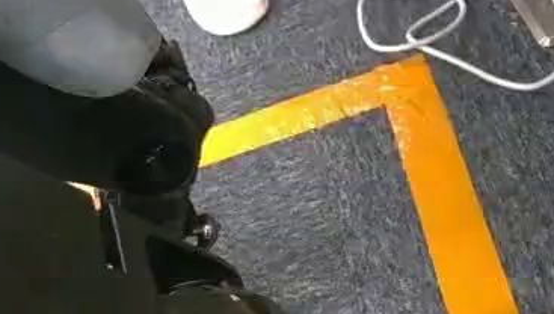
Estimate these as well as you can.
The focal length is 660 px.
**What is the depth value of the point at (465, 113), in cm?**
83.6 centimetres.

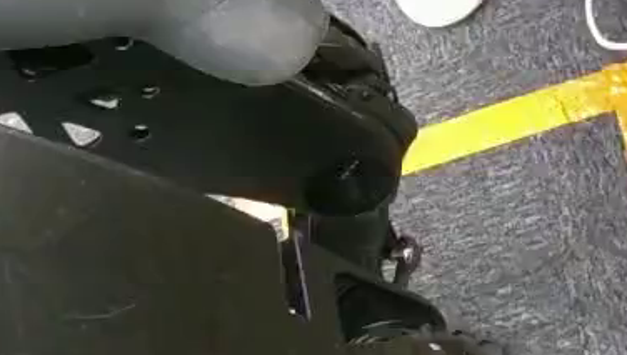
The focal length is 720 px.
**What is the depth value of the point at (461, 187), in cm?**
83.2 centimetres.

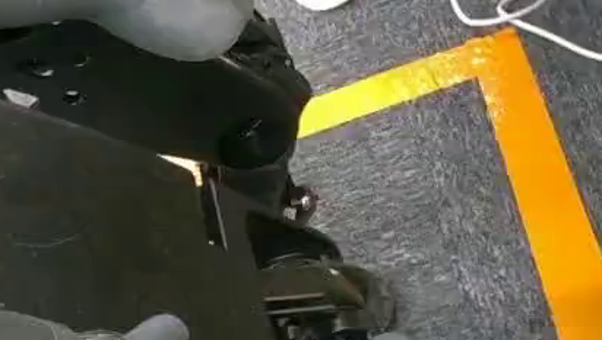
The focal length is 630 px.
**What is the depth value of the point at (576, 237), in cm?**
69.8 centimetres.

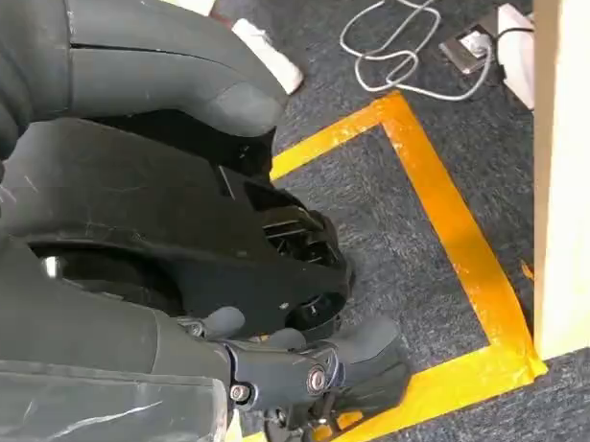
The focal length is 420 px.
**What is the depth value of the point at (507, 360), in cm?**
59.4 centimetres.

